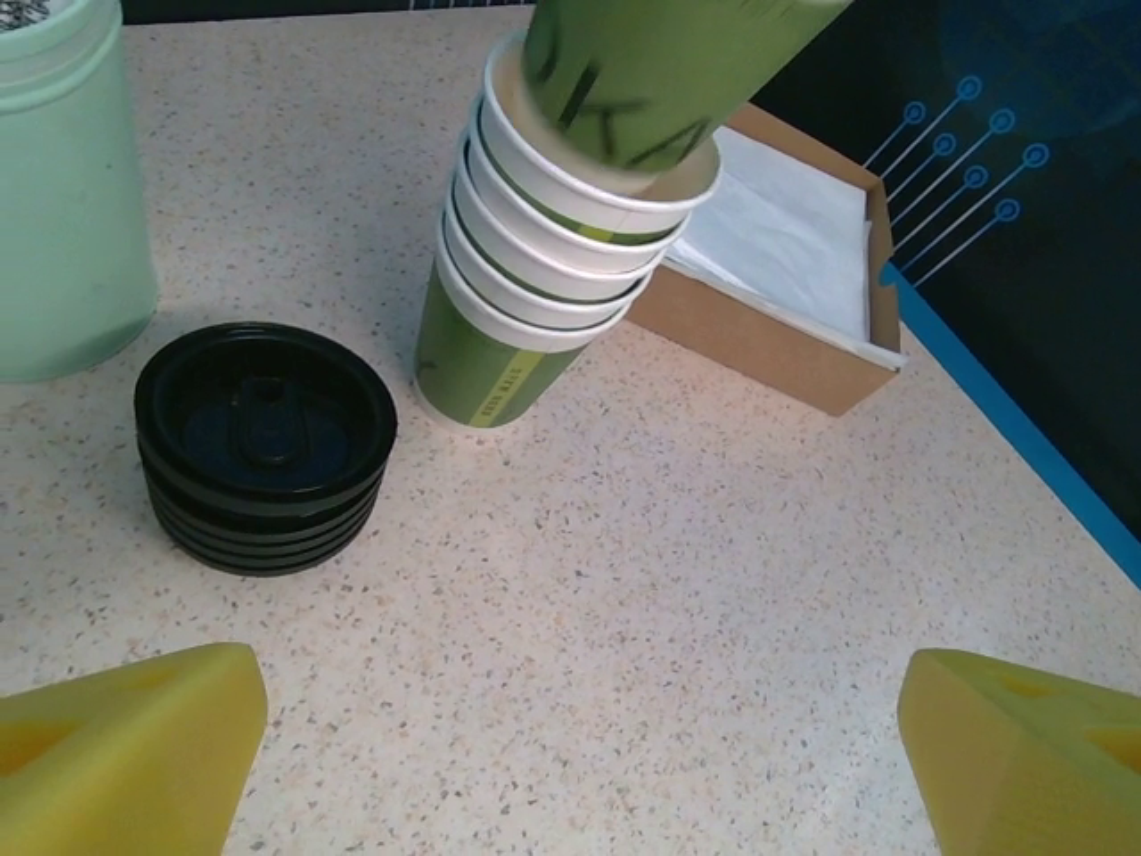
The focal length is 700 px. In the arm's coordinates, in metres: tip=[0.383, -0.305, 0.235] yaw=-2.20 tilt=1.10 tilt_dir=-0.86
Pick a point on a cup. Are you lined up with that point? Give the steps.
Cup: pixel (485, 364)
Spot straight below the gripper: (349, 805)
Gap right in the image ≈ 0.018 m
Gap up in the image ≈ 0.161 m
Image right, in the arm's axes = (cos(yaw), sin(yaw)) = (cos(-2.20), sin(-2.20)) = (-0.589, -0.808)
Image up, in the arm's axes = (-sin(yaw), cos(yaw)) = (0.808, -0.589)
Move = gap right * image right + gap up * image up = 0.018 * (-0.589, -0.808) + 0.161 * (0.808, -0.589) = (0.119, -0.109) m
Goal = tip + move = (0.383, -0.305) + (0.119, -0.109) = (0.502, -0.414) m
Distance to move = sqrt(0.119^2 + (-0.109)^2) = 0.161 m
Lined up (within 0.02 m)? 0.161 >= 0.02, so no
